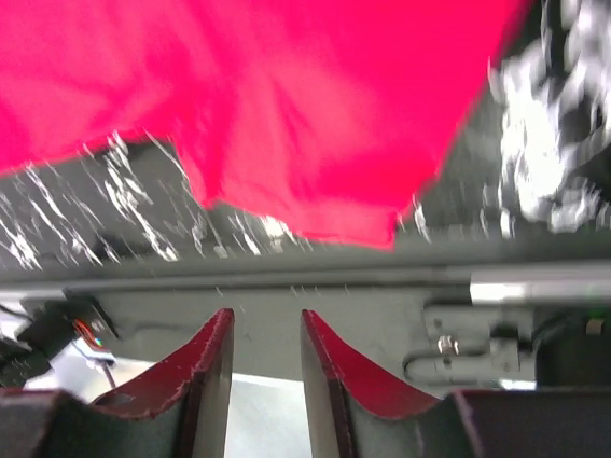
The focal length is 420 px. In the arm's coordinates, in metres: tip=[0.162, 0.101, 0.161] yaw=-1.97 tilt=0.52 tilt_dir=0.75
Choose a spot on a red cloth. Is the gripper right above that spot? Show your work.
Red cloth: pixel (310, 113)
Where the gripper would land: (382, 157)
Error right in the image ≈ -0.047 m
Error up in the image ≈ 0.019 m
Image right, in the arm's axes = (cos(yaw), sin(yaw)) = (cos(-1.97), sin(-1.97)) = (-0.389, -0.921)
Image up, in the arm's axes = (-sin(yaw), cos(yaw)) = (0.921, -0.389)
Move = error right × image right + error up × image up = -0.047 × (-0.389, -0.921) + 0.019 × (0.921, -0.389) = (0.036, 0.036) m
Goal = tip + move = (0.162, 0.101) + (0.036, 0.036) = (0.198, 0.137) m
Length of the move = √(0.036² + 0.036²) = 0.051 m
Lined up (within 0.02 m)? 0.051 ≥ 0.02, so no
